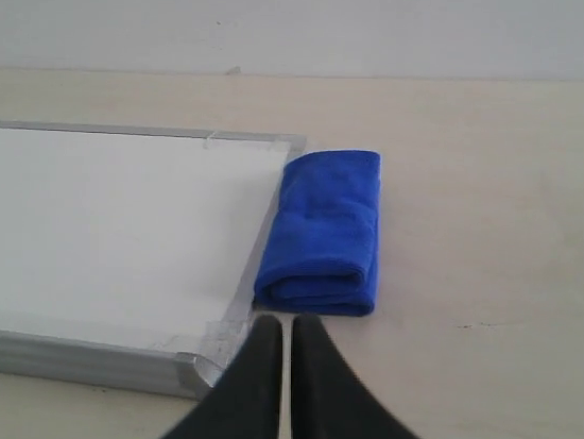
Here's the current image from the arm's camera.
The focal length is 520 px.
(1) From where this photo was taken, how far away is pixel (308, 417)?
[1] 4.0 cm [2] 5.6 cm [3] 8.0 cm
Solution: [3]
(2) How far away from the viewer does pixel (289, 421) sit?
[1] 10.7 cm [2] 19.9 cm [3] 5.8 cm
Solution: [1]
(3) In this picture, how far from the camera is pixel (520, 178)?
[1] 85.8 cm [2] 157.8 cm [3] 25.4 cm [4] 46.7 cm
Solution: [4]
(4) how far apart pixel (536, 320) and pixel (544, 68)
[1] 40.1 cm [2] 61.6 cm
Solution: [1]
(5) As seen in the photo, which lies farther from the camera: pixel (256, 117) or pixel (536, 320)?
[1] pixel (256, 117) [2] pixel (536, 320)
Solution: [1]
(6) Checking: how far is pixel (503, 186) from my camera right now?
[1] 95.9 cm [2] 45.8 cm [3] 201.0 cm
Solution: [2]
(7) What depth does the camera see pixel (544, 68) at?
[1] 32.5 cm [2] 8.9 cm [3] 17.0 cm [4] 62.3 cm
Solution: [4]
